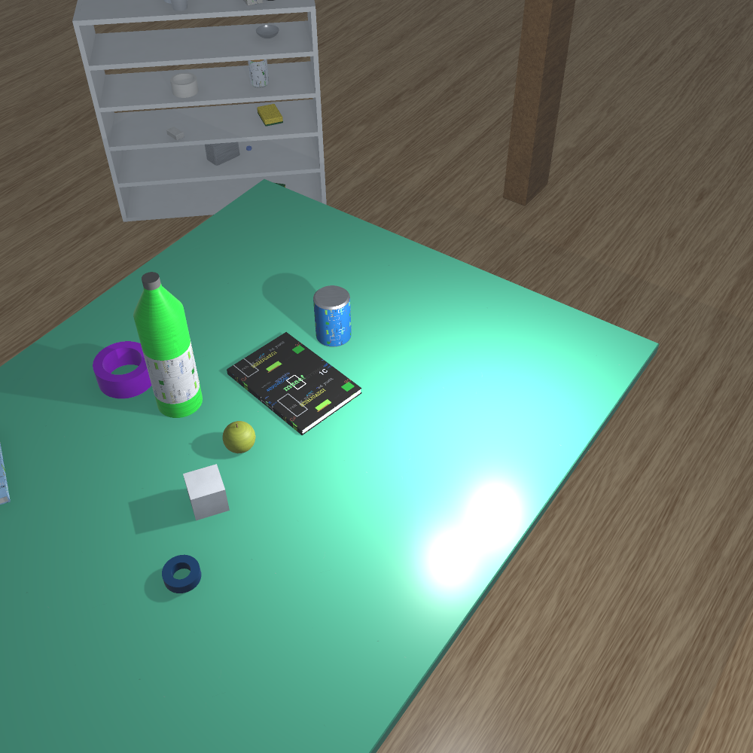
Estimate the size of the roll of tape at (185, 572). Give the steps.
True span ~ 5.9 cm
Endpoints: (164, 580), (199, 568)
Span in pixels = sqrt((199 - 164)**2 + (580 - 568)**2) = 37 px
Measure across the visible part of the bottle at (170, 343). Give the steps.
True span ~ 8.5 cm
Endpoints: (142, 351), (189, 338)
Span in pixels = sqrt((189 - 142)**2 + (351 - 338)**2) = 49 px
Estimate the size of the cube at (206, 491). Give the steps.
True span ~ 8.1 cm
Endpoints: (200, 469), (213, 514)
Span in pixels = sqrt((213 - 200)**2 + (514 - 469)**2) = 47 px
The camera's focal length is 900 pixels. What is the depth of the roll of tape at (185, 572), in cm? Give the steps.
Distance = focal length * true span / span in pixels = 900 * 5.9 / 37 = 143.5 cm
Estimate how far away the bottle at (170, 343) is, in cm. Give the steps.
Distance = focal length * true span / span in pixels = 900 * 8.5 / 49 = 156.1 cm
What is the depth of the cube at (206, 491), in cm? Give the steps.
Distance = focal length * true span / span in pixels = 900 * 8.1 / 47 = 155.1 cm
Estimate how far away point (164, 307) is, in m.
1.556
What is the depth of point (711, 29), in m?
4.594
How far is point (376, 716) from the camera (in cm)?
131.5
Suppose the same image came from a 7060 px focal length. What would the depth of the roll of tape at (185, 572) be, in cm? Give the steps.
Distance = focal length * true span / span in pixels = 7060 * 5.9 / 37 = 1125.8 cm
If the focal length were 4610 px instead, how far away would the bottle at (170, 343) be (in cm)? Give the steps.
Distance = focal length * true span / span in pixels = 4610 * 8.5 / 49 = 799.7 cm
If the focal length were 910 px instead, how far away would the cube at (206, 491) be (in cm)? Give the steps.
Distance = focal length * true span / span in pixels = 910 * 8.1 / 47 = 156.8 cm
